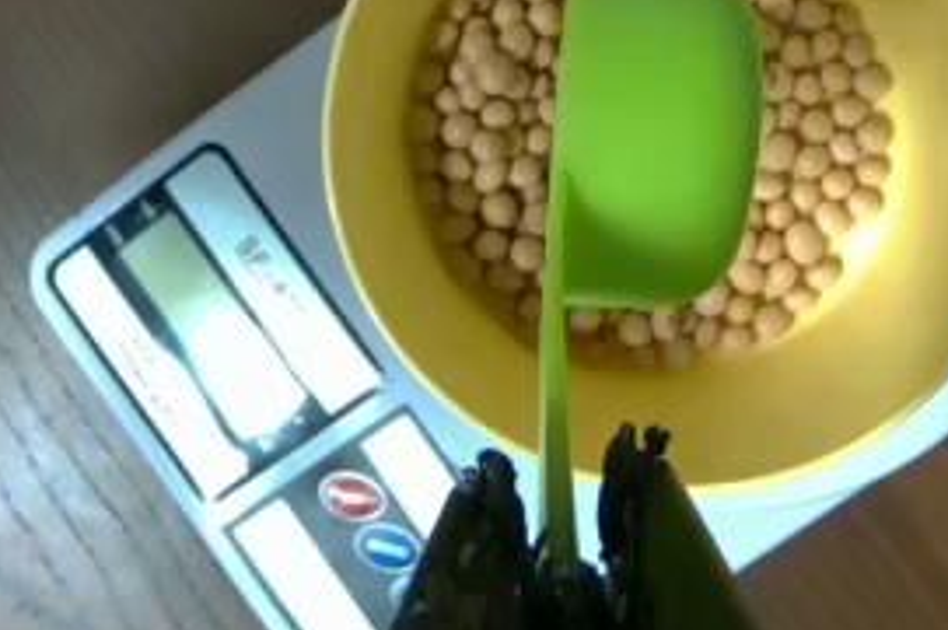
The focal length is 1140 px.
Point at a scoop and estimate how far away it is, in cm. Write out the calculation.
Location: (655, 145)
Edges: (548, 254), (726, 268)
Size in the image = √((726 − 548)² + (268 − 254)²) = 179 px
Real size ≈ 2.0 cm
Depth = focal length × real size / size in the image = 1140 × 2.0 / 179 = 12.7 cm
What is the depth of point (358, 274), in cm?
19.0
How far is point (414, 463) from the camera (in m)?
0.253
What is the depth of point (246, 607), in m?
0.278
